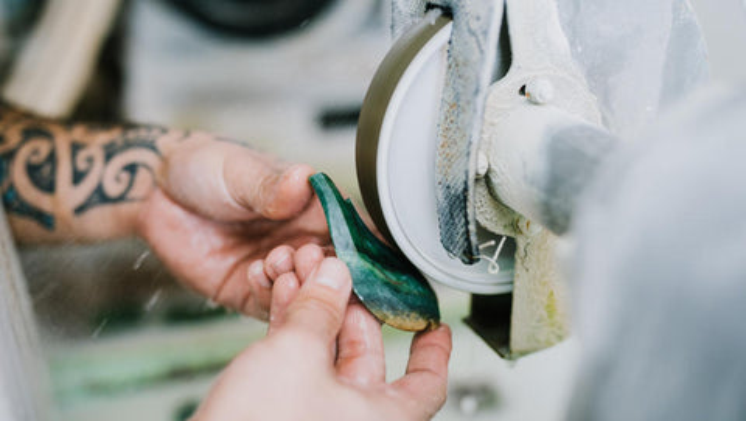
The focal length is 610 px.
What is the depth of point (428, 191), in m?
0.360
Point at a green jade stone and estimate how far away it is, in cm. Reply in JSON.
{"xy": [376, 266], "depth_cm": 37.8}
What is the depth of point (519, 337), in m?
0.416
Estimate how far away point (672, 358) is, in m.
0.200
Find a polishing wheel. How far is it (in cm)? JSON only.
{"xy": [415, 162], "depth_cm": 35.3}
